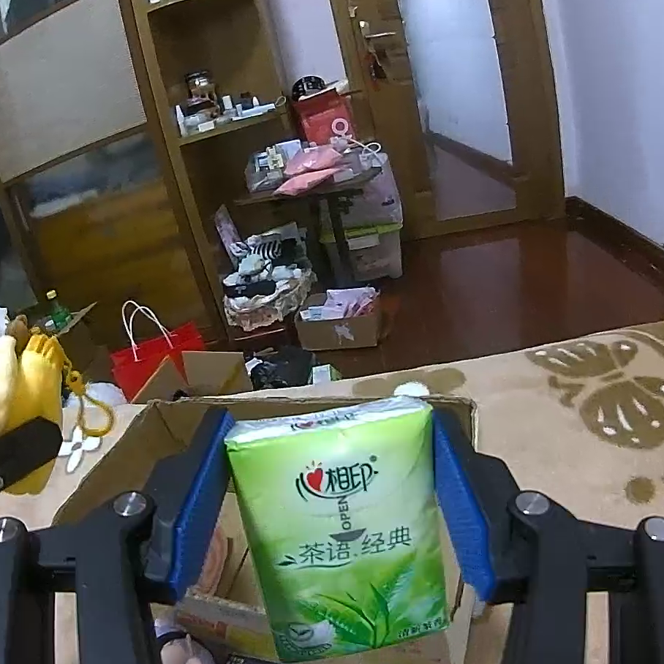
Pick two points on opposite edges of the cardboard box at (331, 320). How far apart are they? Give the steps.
Real size ≈ 24.3 cm
Endpoints: (295, 323), (379, 317)
Size in the image = √((379 - 295)² + (323 - 317)²) = 84 px
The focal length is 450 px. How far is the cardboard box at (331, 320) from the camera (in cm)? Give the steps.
Depth = focal length · real size / size in the image = 450 · 24.3 / 84 = 130.2 cm
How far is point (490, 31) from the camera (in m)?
1.623
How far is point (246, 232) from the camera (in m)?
1.584
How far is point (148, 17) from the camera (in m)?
1.049
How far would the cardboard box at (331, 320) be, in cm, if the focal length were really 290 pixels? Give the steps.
Depth = focal length · real size / size in the image = 290 · 24.3 / 84 = 83.9 cm
